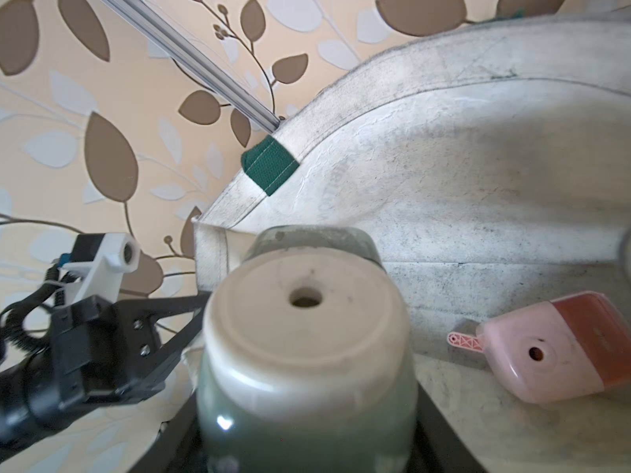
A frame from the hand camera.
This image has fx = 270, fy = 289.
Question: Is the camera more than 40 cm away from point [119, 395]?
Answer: No.

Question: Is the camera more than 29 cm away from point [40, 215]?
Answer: Yes.

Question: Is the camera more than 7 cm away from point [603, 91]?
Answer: Yes.

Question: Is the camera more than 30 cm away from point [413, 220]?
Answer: No.

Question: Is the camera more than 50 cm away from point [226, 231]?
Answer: No.

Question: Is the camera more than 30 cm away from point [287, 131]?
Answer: No.

